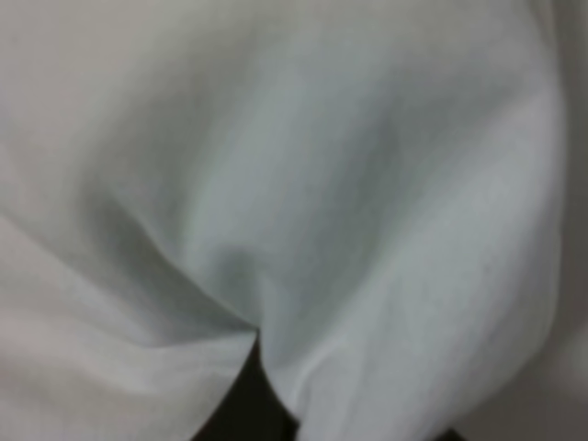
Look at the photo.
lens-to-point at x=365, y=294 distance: 12.4 centimeters.
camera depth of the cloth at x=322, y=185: 12.3 centimeters.
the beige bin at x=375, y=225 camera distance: Beige bin not found.
